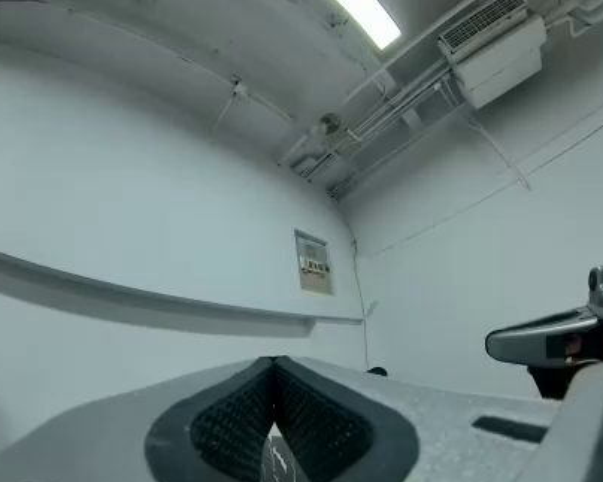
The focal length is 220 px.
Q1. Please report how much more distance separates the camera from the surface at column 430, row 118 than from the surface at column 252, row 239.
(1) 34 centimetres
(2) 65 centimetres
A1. (2) 65 centimetres

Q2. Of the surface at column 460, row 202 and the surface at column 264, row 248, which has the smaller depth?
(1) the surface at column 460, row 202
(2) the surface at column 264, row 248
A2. (2) the surface at column 264, row 248

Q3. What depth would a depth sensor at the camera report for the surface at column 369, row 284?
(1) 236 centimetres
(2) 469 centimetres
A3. (1) 236 centimetres

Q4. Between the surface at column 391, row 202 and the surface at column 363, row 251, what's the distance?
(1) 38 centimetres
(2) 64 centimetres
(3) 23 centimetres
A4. (2) 64 centimetres

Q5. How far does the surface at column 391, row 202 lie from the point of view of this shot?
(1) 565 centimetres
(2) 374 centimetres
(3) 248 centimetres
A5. (3) 248 centimetres

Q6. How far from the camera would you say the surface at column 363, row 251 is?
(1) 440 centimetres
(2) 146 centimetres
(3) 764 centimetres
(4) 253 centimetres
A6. (4) 253 centimetres

